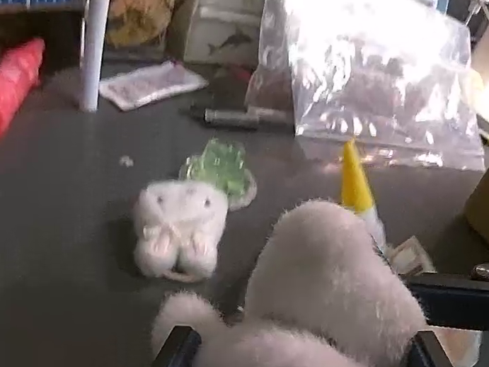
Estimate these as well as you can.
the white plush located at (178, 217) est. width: 1.6 inches
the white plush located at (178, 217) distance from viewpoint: 7.6 inches
